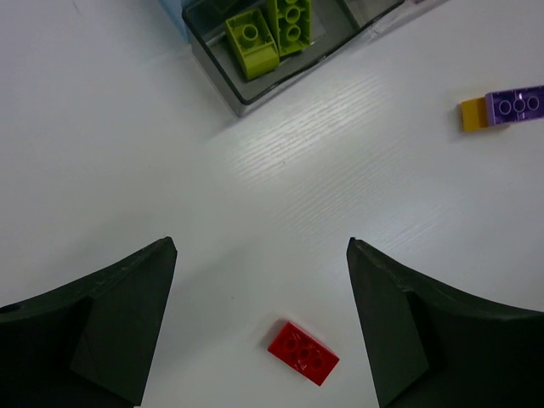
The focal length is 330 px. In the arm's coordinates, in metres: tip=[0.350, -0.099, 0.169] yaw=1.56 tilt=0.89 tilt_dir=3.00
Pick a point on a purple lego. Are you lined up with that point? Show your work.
Purple lego: pixel (514, 105)
Where the gripper would land if lowered vertically: (239, 226)
Gap right in the picture ~ 0.259 m
Gap up in the picture ~ 0.113 m
Picture right, in the arm's axes = (cos(yaw), sin(yaw)) = (cos(1.56), sin(1.56)) = (0.011, 1.000)
Picture up, in the arm's axes = (-sin(yaw), cos(yaw)) = (-1.000, 0.011)
Move = gap right * picture right + gap up * picture up = 0.259 * (0.011, 1.000) + 0.113 * (-1.000, 0.011) = (-0.110, 0.260) m
Goal = tip + move = (0.350, -0.099) + (-0.110, 0.260) = (0.240, 0.161) m
Distance to move = sqrt((-0.110)**2 + 0.260**2) = 0.282 m
Lined up (within 0.02 m)? 0.282 >= 0.02, so no
